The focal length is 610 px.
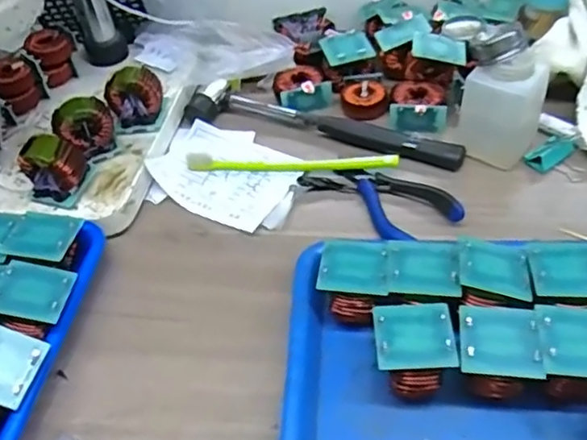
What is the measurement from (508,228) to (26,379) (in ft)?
1.201

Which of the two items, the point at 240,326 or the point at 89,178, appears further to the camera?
the point at 89,178

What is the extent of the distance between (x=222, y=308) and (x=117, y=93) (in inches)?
8.86

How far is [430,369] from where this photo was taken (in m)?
0.361

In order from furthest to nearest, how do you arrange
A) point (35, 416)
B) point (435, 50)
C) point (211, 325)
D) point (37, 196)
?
point (435, 50)
point (37, 196)
point (211, 325)
point (35, 416)

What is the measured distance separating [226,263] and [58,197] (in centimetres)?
15.0

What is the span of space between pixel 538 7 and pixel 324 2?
220mm

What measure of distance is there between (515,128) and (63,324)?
1.255 feet

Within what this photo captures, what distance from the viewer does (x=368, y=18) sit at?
0.648 metres

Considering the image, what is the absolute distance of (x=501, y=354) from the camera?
1.174 ft

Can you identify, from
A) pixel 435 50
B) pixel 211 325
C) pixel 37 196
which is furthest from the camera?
pixel 435 50

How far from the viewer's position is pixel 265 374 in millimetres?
425

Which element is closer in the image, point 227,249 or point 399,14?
point 227,249

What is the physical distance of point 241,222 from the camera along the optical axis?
1.674 ft

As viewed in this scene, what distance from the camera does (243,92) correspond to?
64.0 centimetres

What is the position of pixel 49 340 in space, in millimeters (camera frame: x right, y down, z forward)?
(-167, 82, 413)

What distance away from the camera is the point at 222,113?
61.1 cm

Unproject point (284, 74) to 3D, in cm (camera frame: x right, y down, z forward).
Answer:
(-0.9, -14.8, 61.5)

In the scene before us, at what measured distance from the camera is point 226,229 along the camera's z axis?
0.507m

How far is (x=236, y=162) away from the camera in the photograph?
1.833 feet

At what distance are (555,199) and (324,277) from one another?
0.230m

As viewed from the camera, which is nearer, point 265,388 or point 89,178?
point 265,388

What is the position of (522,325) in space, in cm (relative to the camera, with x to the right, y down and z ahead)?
(13.9, 6.4, 36.7)
